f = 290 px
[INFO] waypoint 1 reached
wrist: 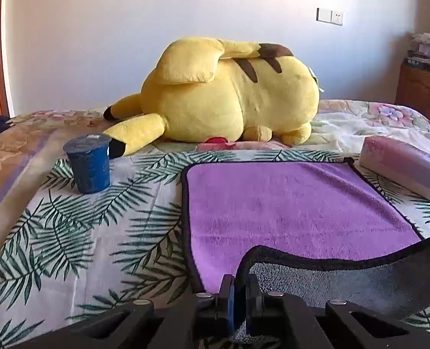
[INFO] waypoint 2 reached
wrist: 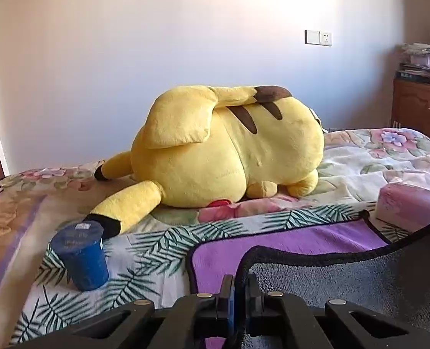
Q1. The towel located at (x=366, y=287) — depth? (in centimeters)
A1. 17.9 cm

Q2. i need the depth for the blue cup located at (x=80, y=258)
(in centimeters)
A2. 28.3 cm

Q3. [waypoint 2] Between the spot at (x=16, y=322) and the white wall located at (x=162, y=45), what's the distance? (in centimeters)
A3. 138.5 cm

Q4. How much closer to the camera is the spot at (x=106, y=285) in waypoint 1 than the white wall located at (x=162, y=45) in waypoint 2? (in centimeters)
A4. 113.5 cm

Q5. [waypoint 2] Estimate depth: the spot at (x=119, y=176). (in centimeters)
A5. 62.8 cm

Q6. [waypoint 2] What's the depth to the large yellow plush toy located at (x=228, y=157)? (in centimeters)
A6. 50.7 cm

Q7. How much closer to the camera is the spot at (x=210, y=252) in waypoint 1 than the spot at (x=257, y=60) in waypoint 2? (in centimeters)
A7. 118.8 cm

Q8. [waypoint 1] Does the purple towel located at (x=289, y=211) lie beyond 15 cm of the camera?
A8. Yes

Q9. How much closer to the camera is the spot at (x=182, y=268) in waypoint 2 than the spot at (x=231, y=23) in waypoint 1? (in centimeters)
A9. 106.1 cm

